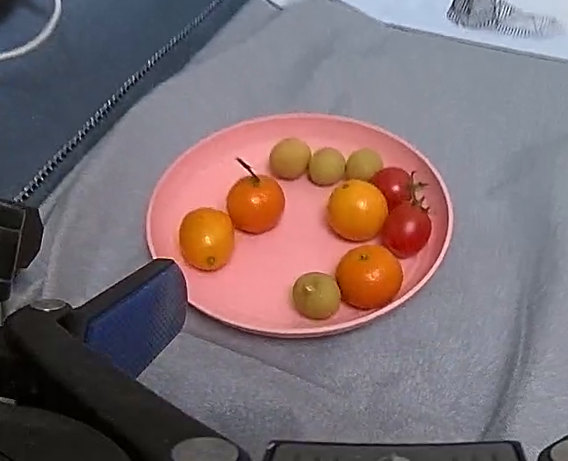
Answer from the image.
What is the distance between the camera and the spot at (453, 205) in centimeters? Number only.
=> 44.7
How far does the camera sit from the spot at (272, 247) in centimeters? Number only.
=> 42.3
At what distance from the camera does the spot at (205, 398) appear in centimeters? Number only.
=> 34.7
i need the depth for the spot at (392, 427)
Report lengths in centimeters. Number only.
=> 33.0
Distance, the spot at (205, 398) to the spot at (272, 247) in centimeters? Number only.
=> 11.8
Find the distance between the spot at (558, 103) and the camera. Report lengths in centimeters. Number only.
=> 51.1
